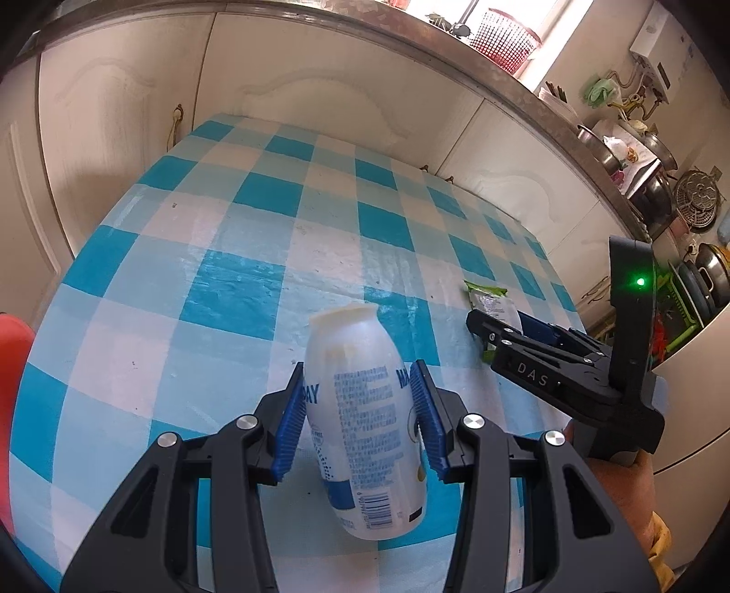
Question: Tell me the distance between the surface at (301, 441) and the surface at (432, 94).
A: 113 centimeters
B: 26 centimeters
C: 43 centimeters
D: 70 centimeters
Answer: C

Question: does the surface at (343, 146) exceed 67 centimeters in distance from the camera
A: Yes
B: No
Answer: B

Question: From the viewpoint of this shot, is the surface at (301, 441) under 8.6 centimeters away?
A: Yes
B: No
Answer: B

Question: Where along the depth axis is the surface at (133, 397), counting from the camera?
A: 18 centimeters
B: 10 centimeters
Answer: B

Question: Find which of the surface at (178, 315) and the surface at (432, 94) lies farther from the camera.
A: the surface at (432, 94)
B: the surface at (178, 315)
Answer: A

Question: Which one is farther, camera-wise: the surface at (459, 294) or the surface at (423, 525)?
A: the surface at (459, 294)
B: the surface at (423, 525)
Answer: A

